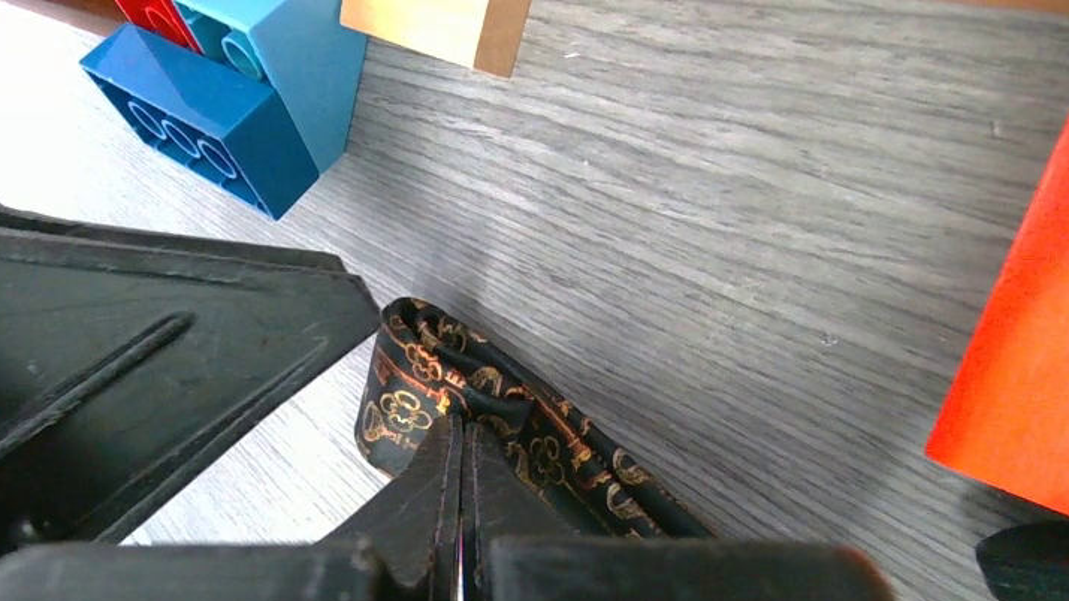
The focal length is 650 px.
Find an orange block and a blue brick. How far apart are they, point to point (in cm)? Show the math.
Orange block: pixel (1020, 429), depth ≈ 8.0 cm
Blue brick: pixel (201, 112), depth ≈ 16.0 cm
Offset in the image plane ≈ 15.3 cm
Depth offset = 16.0 - 8.0 = 8.0 cm
Straight-line distance = √(offset in the image plane² + depth offset²) = √(15.3² + 8.0²) = 17.3 cm
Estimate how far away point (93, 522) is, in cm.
11.6
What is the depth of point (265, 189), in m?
0.172
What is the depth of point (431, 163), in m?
0.165
